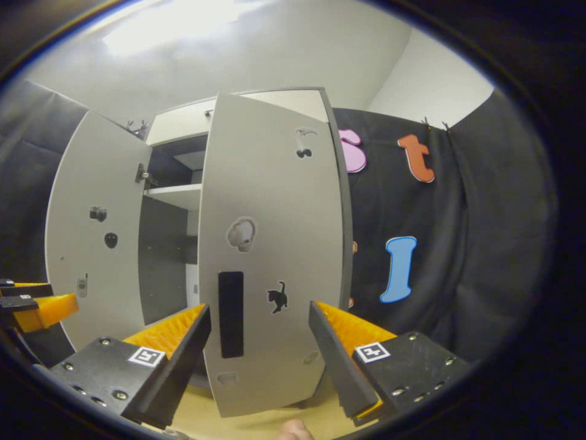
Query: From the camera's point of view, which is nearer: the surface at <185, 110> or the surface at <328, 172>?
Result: the surface at <328, 172>
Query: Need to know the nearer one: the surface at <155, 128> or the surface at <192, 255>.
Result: the surface at <155, 128>
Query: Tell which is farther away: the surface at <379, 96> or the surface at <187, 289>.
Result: the surface at <379, 96>
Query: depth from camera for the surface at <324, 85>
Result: about 1305 mm
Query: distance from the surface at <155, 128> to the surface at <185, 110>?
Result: about 105 mm
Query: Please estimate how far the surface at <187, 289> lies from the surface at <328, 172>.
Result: about 636 mm
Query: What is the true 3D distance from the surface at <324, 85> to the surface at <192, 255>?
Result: about 1735 mm
